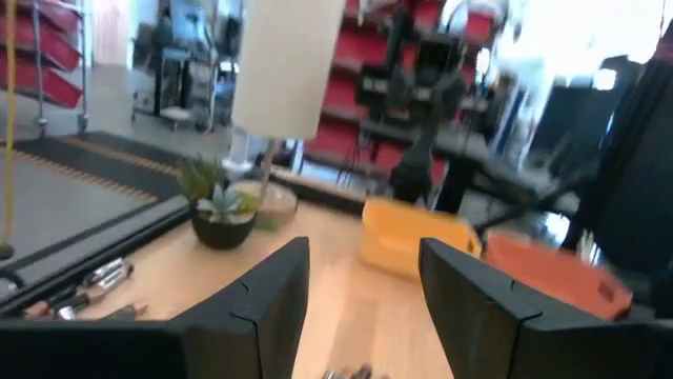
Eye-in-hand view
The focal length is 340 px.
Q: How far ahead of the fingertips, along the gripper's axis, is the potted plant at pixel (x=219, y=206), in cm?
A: Around 34.8 cm.
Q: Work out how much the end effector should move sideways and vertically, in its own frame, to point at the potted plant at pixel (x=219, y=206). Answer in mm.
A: Left: 181 mm / down: 127 mm.
